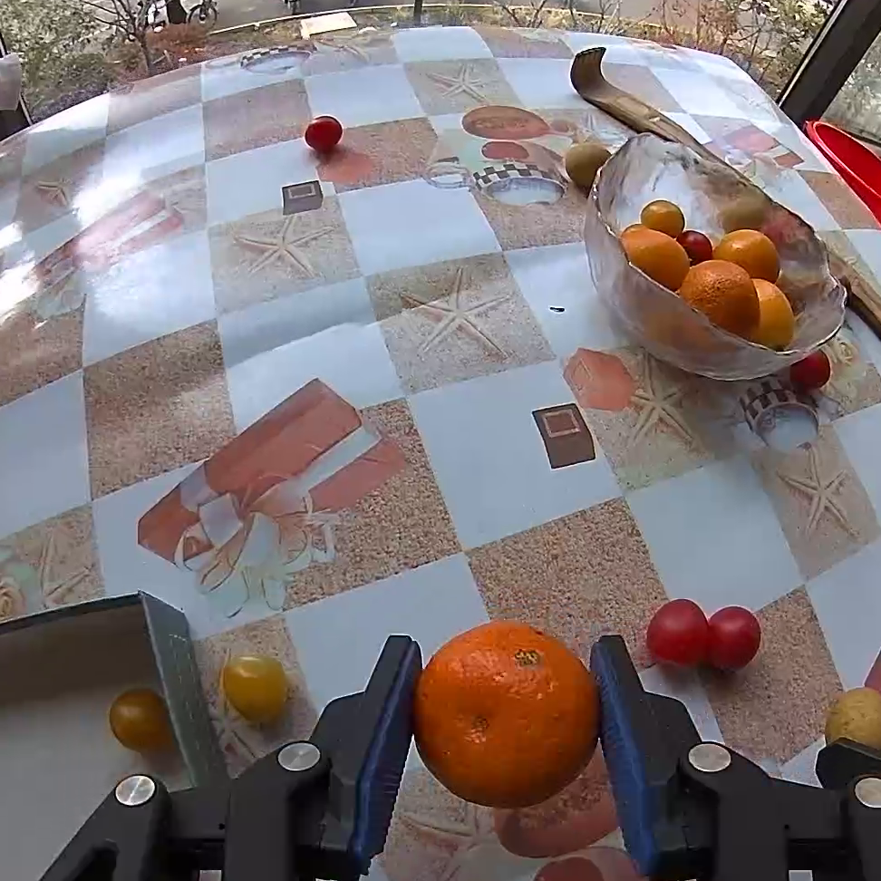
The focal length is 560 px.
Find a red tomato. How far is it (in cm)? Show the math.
Location: (679, 625)
Edge pixels: (677, 600), (677, 663)
Size in the image = 663 − 600 = 63 px
True size ≈ 2.2 cm
Depth = focal length × true size ÷ size in the image = 560 × 2.2 ÷ 63 = 19.6 cm
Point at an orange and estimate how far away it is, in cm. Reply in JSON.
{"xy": [508, 708], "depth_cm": 9.3}
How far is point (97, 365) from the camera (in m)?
0.19
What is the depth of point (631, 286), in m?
0.20
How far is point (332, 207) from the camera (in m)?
0.23
